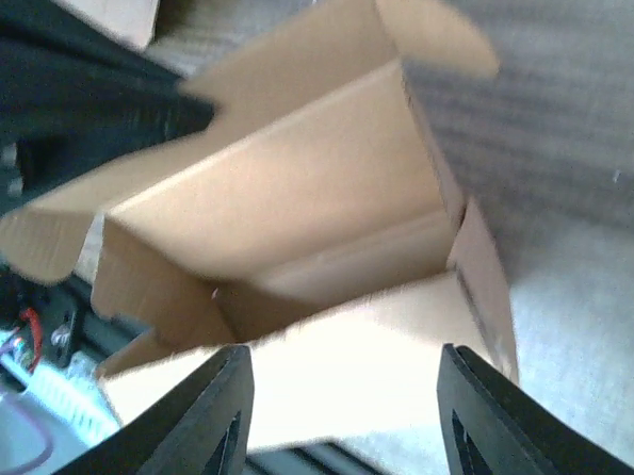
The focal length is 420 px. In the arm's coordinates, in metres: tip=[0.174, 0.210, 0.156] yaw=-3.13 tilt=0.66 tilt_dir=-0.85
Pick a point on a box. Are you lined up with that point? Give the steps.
Box: pixel (306, 230)
Going straight down, the gripper lands at: (408, 330)
Error right in the picture ≈ -0.082 m
Error up in the picture ≈ 0.035 m
Picture right, in the arm's axes = (cos(yaw), sin(yaw)) = (cos(-3.13), sin(-3.13)) = (-1.000, -0.012)
Picture up, in the arm's axes = (-sin(yaw), cos(yaw)) = (0.012, -1.000)
Move = error right · picture right + error up · picture up = -0.082 · (-1.000, -0.012) + 0.035 · (0.012, -1.000) = (0.082, -0.034) m
Goal = tip + move = (0.174, 0.210) + (0.082, -0.034) = (0.256, 0.176) m
Length of the move = √(0.082² + (-0.034)²) = 0.089 m
Lined up (within 0.02 m)? 0.089 ≥ 0.02, so no
